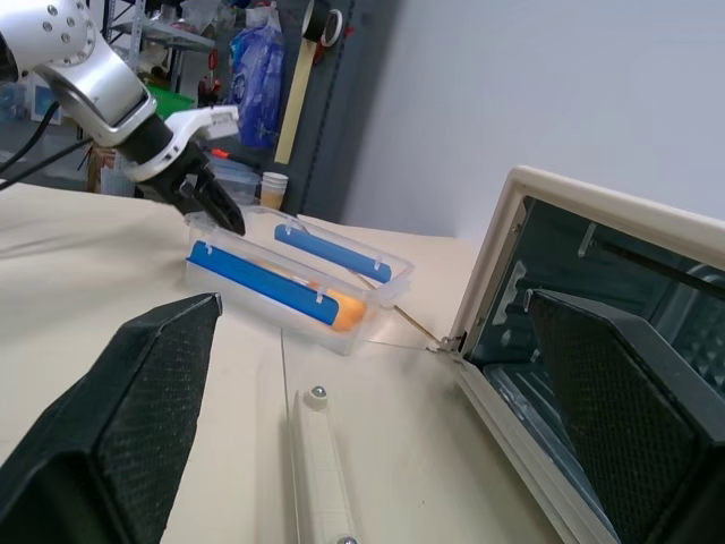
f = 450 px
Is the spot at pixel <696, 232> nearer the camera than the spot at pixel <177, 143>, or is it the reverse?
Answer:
the spot at pixel <696, 232>
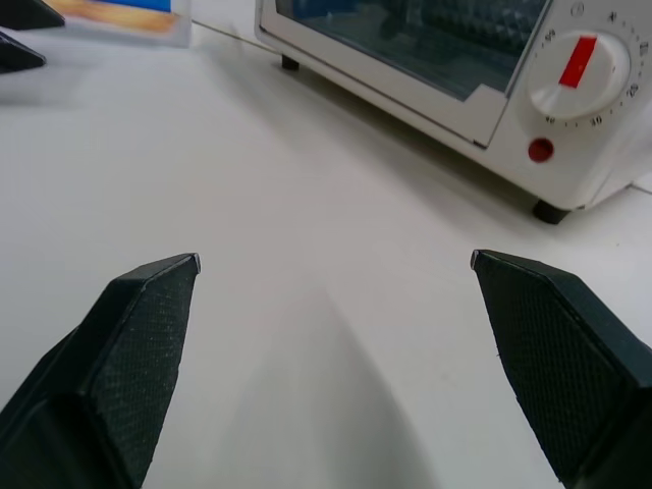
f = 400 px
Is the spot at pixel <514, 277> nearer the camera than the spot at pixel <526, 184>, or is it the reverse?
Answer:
the spot at pixel <514, 277>
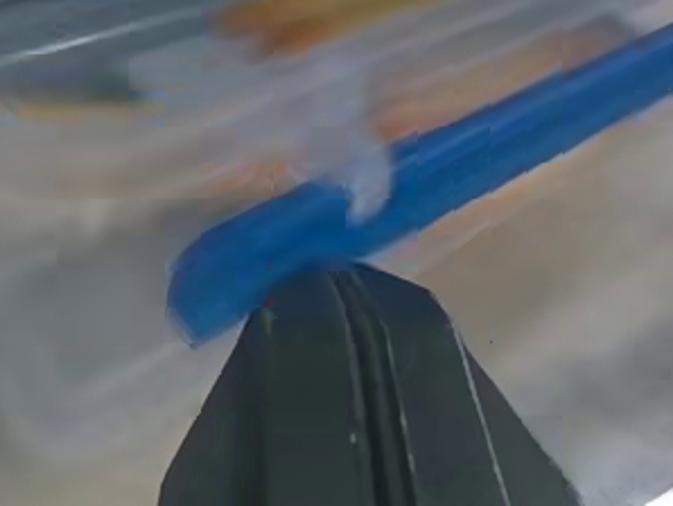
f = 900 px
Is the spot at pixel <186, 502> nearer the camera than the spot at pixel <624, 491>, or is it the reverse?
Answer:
the spot at pixel <186, 502>
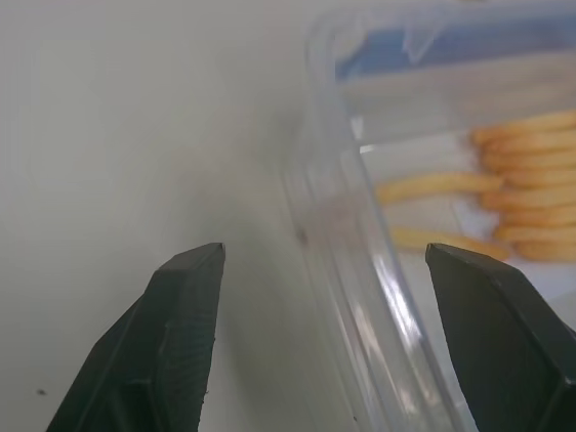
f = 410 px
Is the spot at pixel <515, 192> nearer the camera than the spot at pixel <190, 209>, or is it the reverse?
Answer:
the spot at pixel <190, 209>
